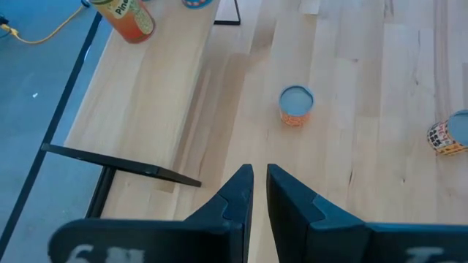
narrower than 30 millimetres, the can at column 296, row 97?
nope

Estimate depth: the can at column 296, row 97. Roughly is fine. Reply in plain English.
448 millimetres, roughly.

